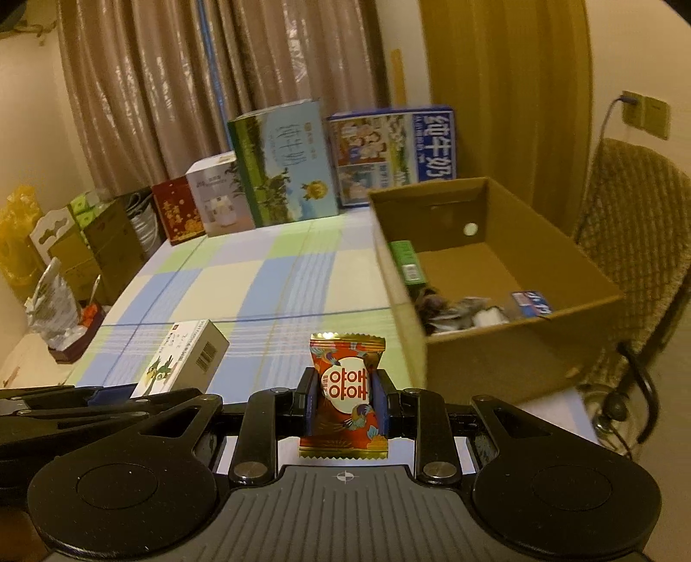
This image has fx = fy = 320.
[request] Depth estimate for the spot at pixel (183, 41), please. A rough figure will do.
[reply] approx. 1.07 meters
[request] Depth estimate for the spot at pixel (528, 494), please. A rough figure will do.
[reply] approx. 0.05 meters
[request] Depth estimate for the spot at pixel (176, 360), please. A rough figure will do.
[reply] approx. 0.18 meters
[request] Depth estimate for the spot at pixel (412, 192), please. A rough figure will do.
[reply] approx. 0.49 meters
[request] Depth estimate for the spot at pixel (382, 327), please. A rough figure will do.
[reply] approx. 0.44 meters
[request] Depth estimate for the spot at pixel (566, 359), please. A rough figure will do.
[reply] approx. 0.26 meters
[request] What is the distance between the camera and the spot at pixel (294, 173)? A rough figure will do.
[reply] approx. 0.67 meters
